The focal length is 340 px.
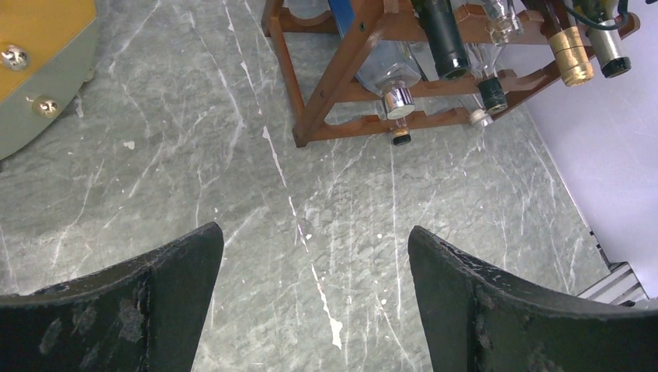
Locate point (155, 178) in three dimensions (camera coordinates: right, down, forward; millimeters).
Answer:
(-217, -12, 420)

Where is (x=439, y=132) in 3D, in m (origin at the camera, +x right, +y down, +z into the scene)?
(0.209, -0.105, 0.626)

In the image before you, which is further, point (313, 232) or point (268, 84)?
point (268, 84)

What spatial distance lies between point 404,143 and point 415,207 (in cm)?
10.6

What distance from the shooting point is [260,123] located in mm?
498

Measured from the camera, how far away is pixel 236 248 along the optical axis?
1.402ft

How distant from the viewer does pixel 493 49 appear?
0.476m

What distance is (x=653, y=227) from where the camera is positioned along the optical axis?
643 millimetres

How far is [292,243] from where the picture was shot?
456 mm

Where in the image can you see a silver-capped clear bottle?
(398, 99)

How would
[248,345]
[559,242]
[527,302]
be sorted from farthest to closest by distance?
1. [559,242]
2. [248,345]
3. [527,302]

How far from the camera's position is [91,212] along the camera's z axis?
0.383 meters

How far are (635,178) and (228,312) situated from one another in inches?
30.76

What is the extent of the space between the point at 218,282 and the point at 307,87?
1.084ft

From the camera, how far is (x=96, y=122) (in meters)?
0.416

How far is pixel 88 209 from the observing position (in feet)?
1.254

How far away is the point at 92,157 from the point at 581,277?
2.733 feet
